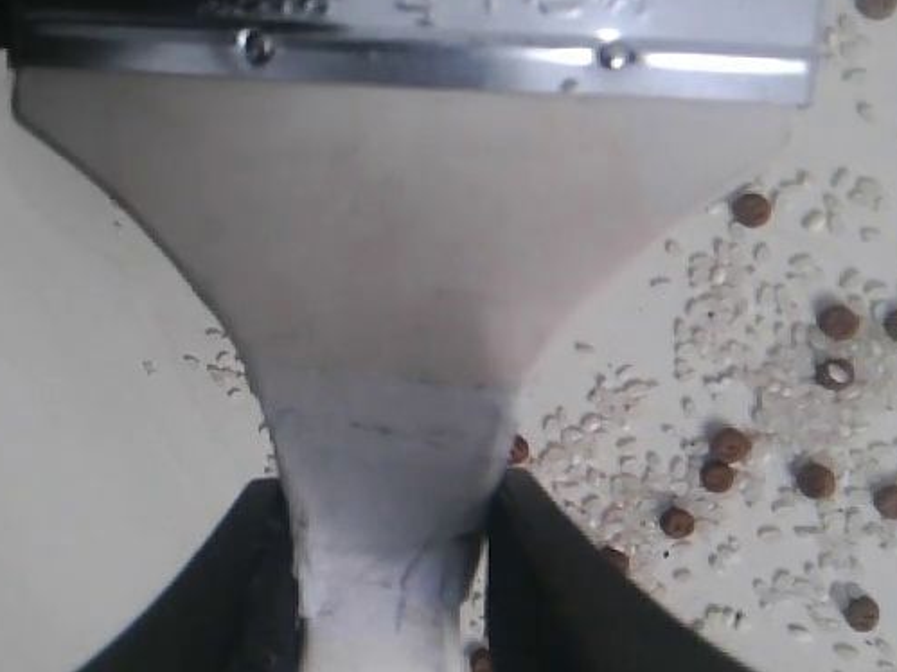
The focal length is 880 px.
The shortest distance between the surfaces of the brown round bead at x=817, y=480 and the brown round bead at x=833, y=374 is 0.7 inches.
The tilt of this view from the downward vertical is 17 degrees.
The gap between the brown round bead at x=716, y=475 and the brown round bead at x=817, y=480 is 0.5 inches.
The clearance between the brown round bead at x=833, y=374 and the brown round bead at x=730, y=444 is 0.8 inches.
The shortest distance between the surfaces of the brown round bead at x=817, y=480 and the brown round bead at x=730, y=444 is 0.4 inches.
